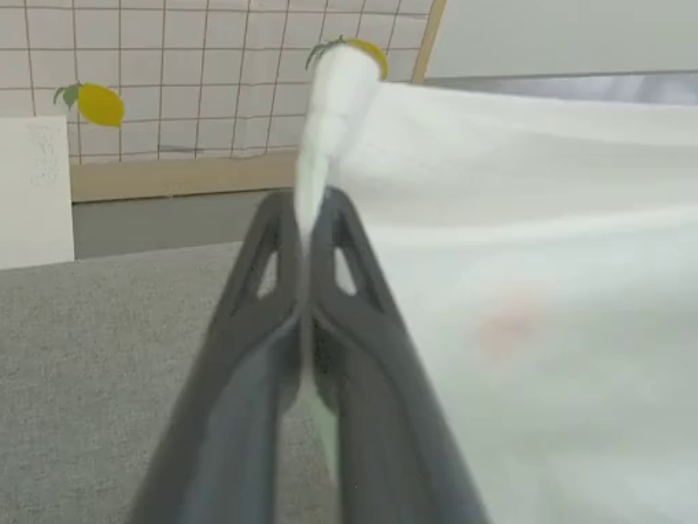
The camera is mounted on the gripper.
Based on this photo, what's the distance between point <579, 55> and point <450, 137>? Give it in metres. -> 1.198
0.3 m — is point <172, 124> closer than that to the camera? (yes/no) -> no
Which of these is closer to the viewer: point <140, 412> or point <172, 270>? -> point <140, 412>
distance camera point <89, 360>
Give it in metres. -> 0.300
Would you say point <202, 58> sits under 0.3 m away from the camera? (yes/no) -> no
